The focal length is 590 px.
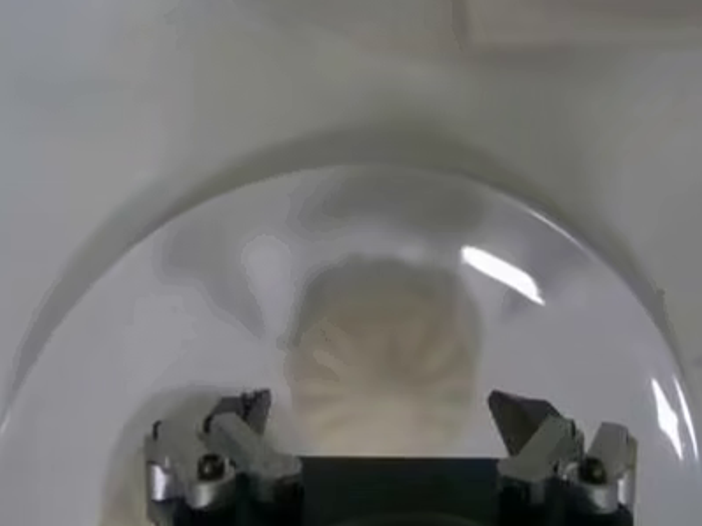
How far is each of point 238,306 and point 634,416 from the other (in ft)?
0.643

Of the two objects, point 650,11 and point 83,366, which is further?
point 650,11

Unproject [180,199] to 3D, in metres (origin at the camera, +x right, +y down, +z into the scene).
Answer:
(-0.076, -0.028, 0.260)

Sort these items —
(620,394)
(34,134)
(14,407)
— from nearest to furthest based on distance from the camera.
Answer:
(14,407) < (34,134) < (620,394)

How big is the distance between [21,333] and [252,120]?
13.6 cm

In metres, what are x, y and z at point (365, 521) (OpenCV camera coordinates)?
(0.003, 0.063, 0.140)

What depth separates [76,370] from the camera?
0.775ft

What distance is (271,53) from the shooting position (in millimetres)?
267

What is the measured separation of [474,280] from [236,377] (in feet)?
0.381

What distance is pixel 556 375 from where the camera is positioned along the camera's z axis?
0.278 m

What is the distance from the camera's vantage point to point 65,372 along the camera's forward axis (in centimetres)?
23.5

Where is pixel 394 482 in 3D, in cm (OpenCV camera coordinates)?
(1.2, 6.0, 15.8)

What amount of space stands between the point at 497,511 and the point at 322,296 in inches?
5.25

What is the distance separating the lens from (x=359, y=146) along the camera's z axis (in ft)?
0.896

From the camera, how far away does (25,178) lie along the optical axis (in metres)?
0.251

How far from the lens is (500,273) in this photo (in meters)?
0.271

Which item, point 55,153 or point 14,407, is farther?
point 55,153

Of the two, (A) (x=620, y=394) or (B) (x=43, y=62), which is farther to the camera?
(A) (x=620, y=394)

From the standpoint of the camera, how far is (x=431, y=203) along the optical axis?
26.0 centimetres

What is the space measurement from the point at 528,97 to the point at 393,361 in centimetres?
14.5

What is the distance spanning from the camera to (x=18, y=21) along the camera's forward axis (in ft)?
0.824

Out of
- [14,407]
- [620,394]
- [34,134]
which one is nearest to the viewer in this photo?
[14,407]

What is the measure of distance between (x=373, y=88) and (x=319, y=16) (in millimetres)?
41
